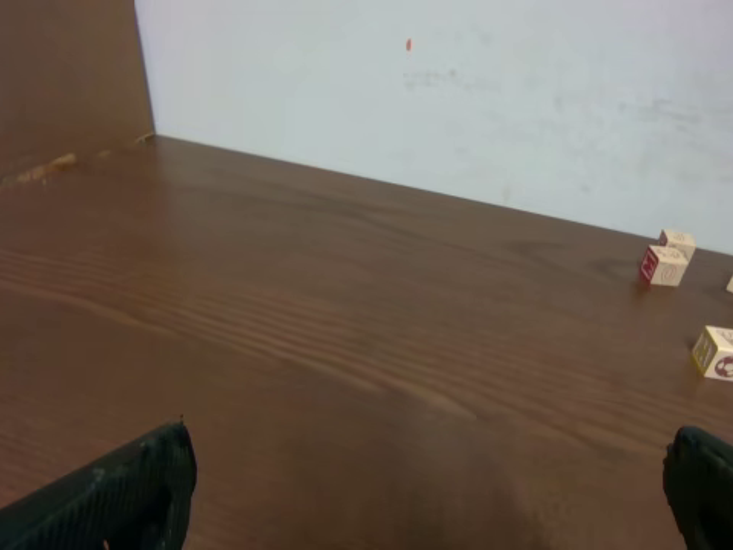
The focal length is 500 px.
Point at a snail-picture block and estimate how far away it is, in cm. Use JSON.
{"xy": [663, 265], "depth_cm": 48.6}
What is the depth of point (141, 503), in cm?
7.9
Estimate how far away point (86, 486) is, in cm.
6.8
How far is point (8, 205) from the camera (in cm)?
48.9
